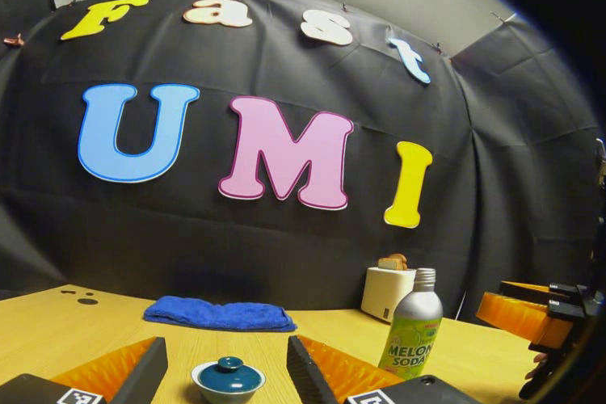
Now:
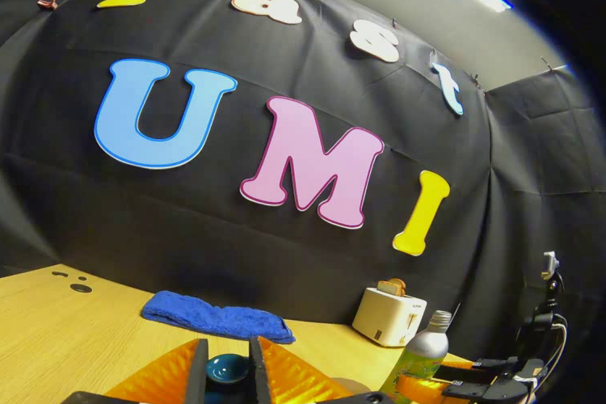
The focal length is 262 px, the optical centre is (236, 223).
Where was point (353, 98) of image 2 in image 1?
[314, 85]
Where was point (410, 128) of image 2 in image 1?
[378, 103]
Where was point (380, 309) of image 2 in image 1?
[385, 286]
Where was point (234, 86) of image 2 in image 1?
[197, 94]
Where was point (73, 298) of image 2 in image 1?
[78, 310]
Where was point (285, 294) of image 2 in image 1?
[284, 285]
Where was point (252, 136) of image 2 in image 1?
[222, 137]
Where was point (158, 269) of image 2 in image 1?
[160, 278]
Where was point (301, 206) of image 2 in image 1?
[281, 195]
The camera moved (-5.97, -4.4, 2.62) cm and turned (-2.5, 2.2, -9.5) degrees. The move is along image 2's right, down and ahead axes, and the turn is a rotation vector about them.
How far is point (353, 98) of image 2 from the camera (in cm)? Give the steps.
Match in image 1: (314, 85)
Lens distortion: too large to triangulate
Depth by eye: about 67.5 cm
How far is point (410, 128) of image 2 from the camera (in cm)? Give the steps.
Match in image 1: (378, 103)
Lens distortion: too large to triangulate
Depth by eye: about 70.1 cm
